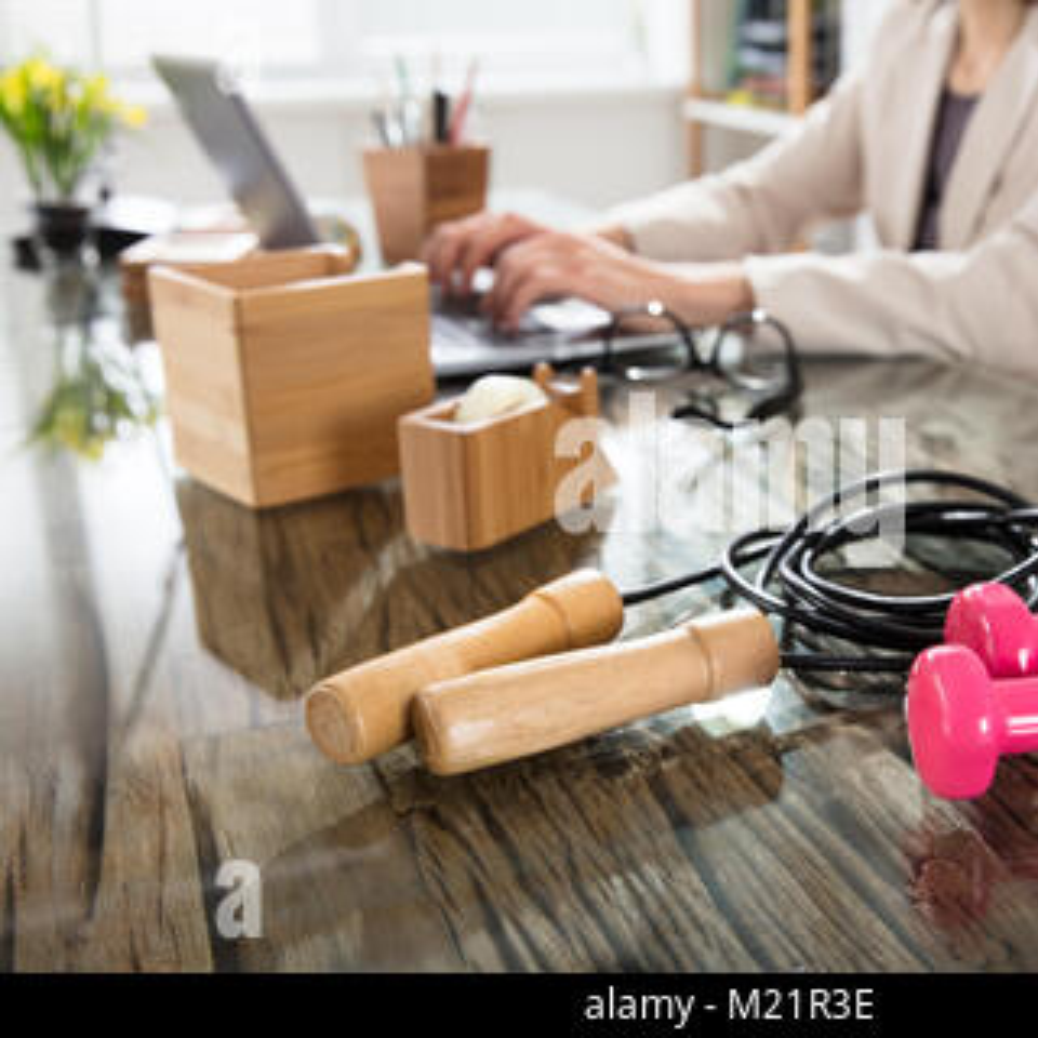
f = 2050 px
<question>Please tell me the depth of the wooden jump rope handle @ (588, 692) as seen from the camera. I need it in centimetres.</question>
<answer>About 74.8 centimetres from the camera.</answer>
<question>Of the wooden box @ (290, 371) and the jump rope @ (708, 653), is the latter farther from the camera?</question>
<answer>nope</answer>
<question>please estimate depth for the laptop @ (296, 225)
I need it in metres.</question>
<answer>The camera is 1.413 metres from the laptop @ (296, 225).</answer>
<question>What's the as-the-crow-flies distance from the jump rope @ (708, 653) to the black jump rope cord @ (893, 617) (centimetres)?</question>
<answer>I get 10.0 centimetres.</answer>
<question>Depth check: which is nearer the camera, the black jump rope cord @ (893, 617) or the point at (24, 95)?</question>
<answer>The black jump rope cord @ (893, 617).</answer>
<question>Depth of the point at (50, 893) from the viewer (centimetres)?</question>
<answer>It's about 67.8 centimetres away.</answer>
